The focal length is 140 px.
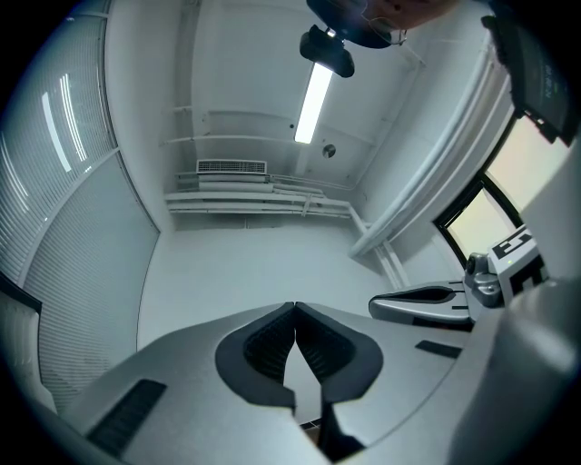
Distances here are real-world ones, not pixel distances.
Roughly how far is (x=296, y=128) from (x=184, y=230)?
6.736ft

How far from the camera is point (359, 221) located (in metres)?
2.079

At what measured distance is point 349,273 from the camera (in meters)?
1.977

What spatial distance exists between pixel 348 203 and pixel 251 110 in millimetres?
2055

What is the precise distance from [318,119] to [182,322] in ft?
8.549

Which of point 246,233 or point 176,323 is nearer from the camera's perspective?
point 176,323

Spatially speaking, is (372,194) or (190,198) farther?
(372,194)

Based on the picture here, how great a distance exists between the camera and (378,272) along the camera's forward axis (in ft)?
6.921

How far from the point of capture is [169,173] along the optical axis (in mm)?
1437

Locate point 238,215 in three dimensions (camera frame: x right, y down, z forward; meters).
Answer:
(-0.907, -0.284, 2.224)

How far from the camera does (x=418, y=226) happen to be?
1.536 meters

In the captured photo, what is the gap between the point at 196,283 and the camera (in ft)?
4.524

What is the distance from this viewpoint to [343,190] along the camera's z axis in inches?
98.15

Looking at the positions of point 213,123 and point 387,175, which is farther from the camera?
point 387,175

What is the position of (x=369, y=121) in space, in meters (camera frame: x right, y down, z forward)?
(1.221, -1.769, 1.654)

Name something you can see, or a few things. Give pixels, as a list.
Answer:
- ceiling lamp [312,102]

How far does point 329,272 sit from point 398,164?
193.4 cm

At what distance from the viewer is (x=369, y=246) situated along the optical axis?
1.993m
